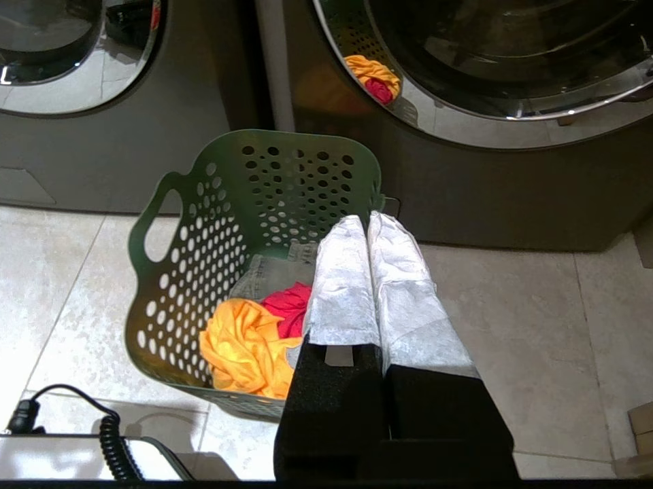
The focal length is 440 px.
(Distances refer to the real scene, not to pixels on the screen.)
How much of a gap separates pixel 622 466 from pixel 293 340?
0.576 meters

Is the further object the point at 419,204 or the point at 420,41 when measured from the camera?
the point at 419,204

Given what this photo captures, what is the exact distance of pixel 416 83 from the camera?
1.933 ft

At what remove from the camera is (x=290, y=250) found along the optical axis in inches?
35.83

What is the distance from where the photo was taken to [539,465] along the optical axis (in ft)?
2.320

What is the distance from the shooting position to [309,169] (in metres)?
0.751

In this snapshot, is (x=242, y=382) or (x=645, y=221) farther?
(x=645, y=221)

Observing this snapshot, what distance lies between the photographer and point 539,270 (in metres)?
0.914

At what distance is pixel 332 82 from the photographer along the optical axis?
0.625m

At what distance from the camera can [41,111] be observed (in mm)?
735

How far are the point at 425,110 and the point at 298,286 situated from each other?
36.3 centimetres

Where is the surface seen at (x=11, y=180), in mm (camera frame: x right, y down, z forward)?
(-677, -137, 935)

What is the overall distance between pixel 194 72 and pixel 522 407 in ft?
2.596

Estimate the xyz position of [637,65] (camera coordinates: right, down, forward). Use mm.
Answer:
(401, -231, 552)

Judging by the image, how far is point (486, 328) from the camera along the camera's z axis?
2.787 ft

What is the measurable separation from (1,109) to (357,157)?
615 mm

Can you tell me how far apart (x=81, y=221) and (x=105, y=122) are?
351 mm

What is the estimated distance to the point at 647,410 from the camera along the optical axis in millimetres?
704

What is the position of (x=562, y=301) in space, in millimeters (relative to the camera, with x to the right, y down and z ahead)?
(478, 114, 875)

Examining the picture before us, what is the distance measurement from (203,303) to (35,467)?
1.052ft

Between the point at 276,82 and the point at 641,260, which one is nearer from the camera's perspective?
the point at 276,82
